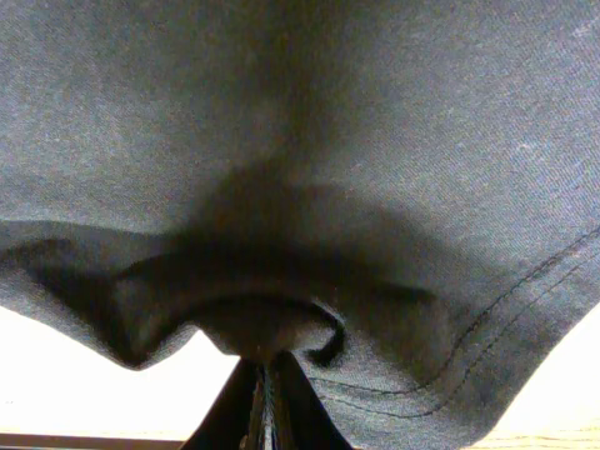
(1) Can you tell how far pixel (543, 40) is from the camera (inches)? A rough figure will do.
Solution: About 4 inches.
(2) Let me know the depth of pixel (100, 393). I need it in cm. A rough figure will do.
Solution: About 17 centimetres.
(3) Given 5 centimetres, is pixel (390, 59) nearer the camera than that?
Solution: Nope.
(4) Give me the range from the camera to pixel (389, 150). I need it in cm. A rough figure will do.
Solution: About 11 centimetres.
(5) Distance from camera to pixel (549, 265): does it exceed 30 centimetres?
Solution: Nope.
